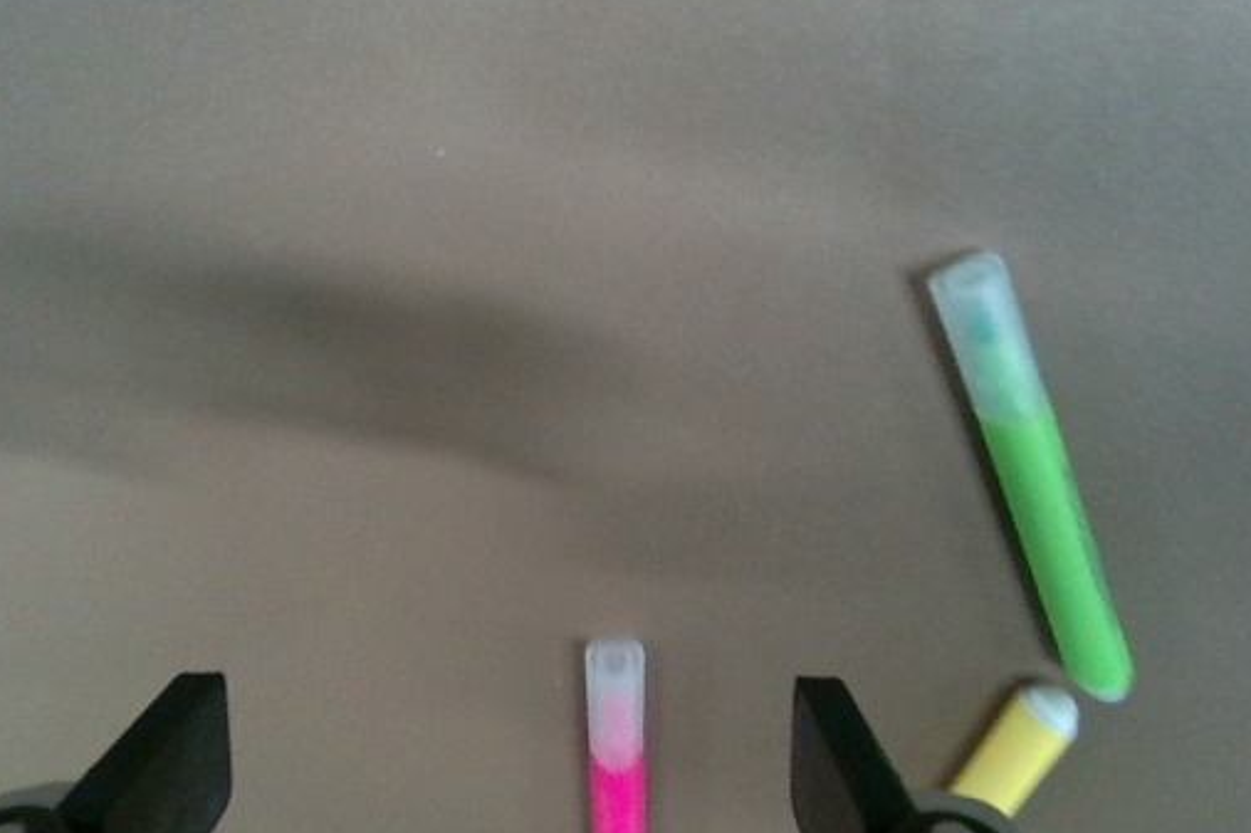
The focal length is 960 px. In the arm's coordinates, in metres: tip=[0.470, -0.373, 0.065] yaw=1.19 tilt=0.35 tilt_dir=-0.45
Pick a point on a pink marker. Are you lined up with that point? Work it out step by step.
Pink marker: at (616, 661)
Spot straight below the gripper: (533, 501)
Error right in the image: about 0.020 m
Error up in the image: about -0.048 m
Image right, in the arm's axes = (cos(yaw), sin(yaw)) = (cos(1.19), sin(1.19)) = (0.372, 0.928)
Image up, in the arm's axes = (-sin(yaw), cos(yaw)) = (-0.928, 0.372)
Move = error right * image right + error up * image up = 0.020 * (0.372, 0.928) + (-0.048) * (-0.928, 0.372) = (0.052, 0.001) m
Target = tip + move = (0.470, -0.373) + (0.052, 0.001) = (0.522, -0.372) m
Length of the move = sqrt(0.052^2 + 0.001^2) = 0.052 m
Lined up (within 0.02 m)? 0.052 >= 0.02, so no
